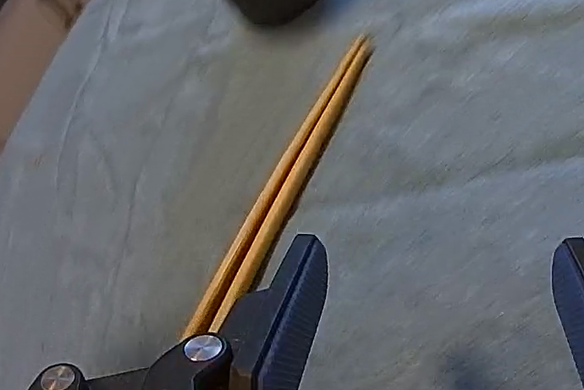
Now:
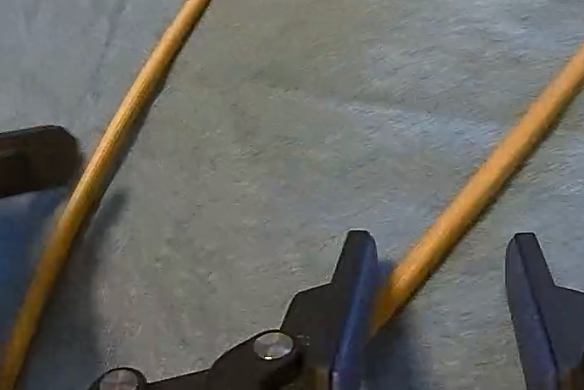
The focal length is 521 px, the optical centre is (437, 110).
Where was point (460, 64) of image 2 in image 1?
[360, 165]
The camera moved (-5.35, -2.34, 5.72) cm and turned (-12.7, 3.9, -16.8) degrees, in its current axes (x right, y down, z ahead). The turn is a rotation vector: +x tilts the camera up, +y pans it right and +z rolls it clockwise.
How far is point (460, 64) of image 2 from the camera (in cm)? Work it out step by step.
In image 1: (360, 165)
Lens distortion: small
With the camera's turn undone = (360, 165) rotated by (12.7, -3.9, 16.8) degrees = (327, 20)
Disparity in x = 327 - 460 = -133 px
Pixels from centre = 327 - 437 = -110 px
Depth = (focal length · move right - pixels from centre · move ahead) / disparity = (521 · (-5.35) - (-110) · 5.72) / (-133) = (-2787.35 - (-629.2)) / (-133) = -2158.15 / (-133) = 16.2 cm
